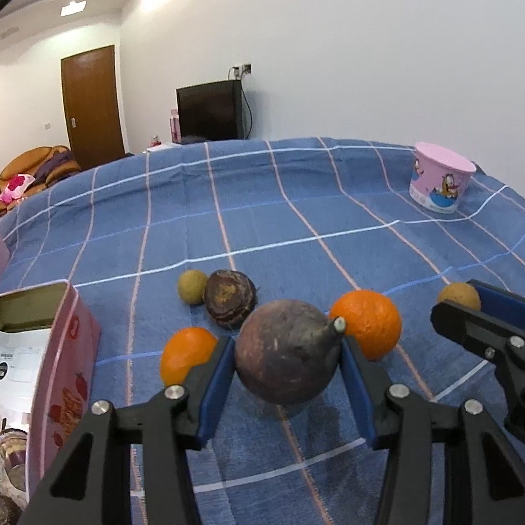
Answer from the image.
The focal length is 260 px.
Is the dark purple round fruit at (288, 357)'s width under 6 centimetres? Yep.
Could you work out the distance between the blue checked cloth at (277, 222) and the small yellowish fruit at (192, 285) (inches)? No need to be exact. 5 inches.
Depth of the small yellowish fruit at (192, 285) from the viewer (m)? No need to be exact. 0.18 metres.
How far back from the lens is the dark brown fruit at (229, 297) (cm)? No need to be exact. 17 centimetres.
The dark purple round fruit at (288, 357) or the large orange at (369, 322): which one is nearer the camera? The dark purple round fruit.
